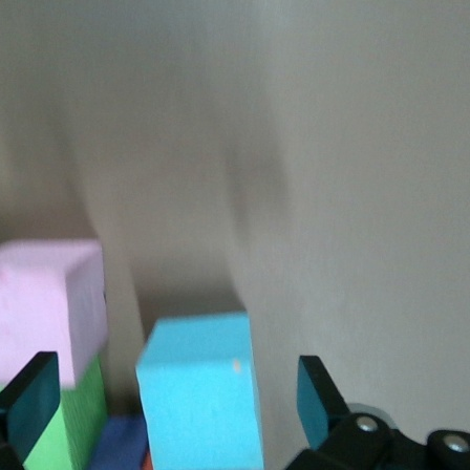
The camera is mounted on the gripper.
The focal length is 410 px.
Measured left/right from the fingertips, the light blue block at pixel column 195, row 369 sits 6 millimeters right.
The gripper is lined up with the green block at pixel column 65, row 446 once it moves 62 millimeters left and 58 millimeters down.
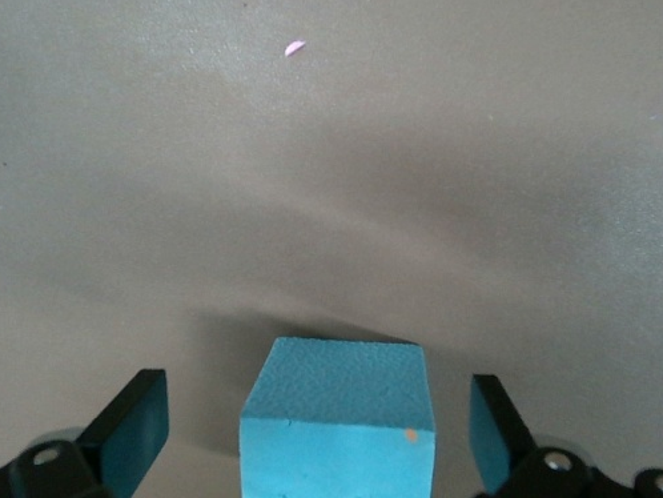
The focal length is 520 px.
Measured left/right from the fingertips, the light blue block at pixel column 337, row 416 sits 6 millimeters right.
